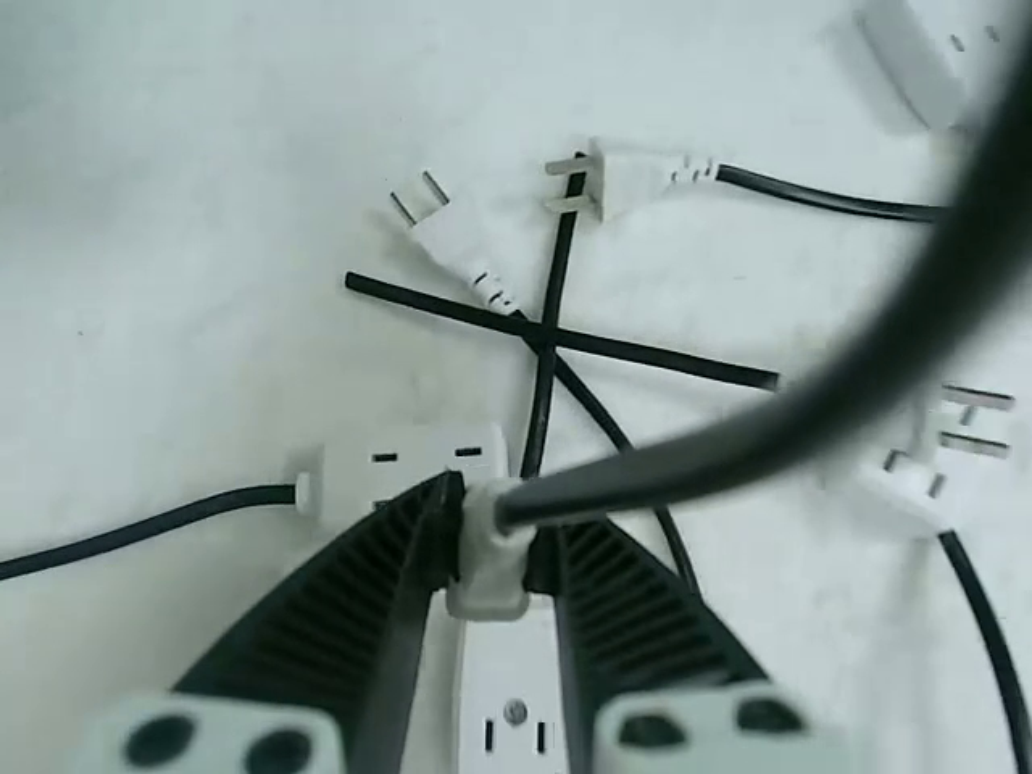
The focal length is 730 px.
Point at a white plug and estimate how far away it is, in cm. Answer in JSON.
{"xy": [486, 565], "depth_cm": 12.3}
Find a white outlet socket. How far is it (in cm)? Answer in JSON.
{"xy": [513, 716], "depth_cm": 17.5}
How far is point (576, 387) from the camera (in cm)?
20.5
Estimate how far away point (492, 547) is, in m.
0.121
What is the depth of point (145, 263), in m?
0.221
